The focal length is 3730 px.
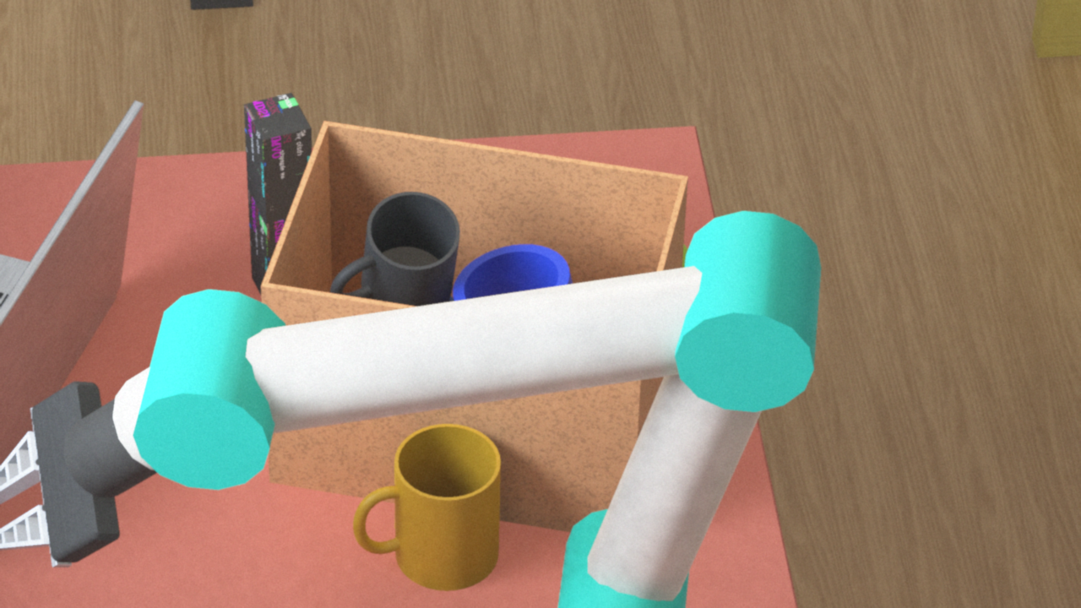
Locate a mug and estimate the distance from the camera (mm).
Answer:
[441,507], 2888 mm

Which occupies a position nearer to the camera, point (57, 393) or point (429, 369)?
point (429, 369)

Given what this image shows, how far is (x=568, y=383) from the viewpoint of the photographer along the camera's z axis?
8.106 feet

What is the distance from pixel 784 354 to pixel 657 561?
23.9 centimetres

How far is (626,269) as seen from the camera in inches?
120.60

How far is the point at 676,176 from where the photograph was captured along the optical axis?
2986mm

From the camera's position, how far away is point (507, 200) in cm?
303.8

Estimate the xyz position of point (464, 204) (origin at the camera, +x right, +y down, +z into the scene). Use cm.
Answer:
(-6.2, -8.1, 305.1)

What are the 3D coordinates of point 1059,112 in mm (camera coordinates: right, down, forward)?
(627, -231, 4508)

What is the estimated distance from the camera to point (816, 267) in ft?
8.173

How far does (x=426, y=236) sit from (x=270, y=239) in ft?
0.654

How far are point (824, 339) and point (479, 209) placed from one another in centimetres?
122.8

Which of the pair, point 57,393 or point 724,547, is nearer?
point 57,393

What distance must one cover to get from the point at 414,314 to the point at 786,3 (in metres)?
2.243

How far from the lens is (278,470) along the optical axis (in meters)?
3.023

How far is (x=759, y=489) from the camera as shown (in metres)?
3.041

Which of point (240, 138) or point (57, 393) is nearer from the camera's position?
point (57, 393)

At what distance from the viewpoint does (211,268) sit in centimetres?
321.7
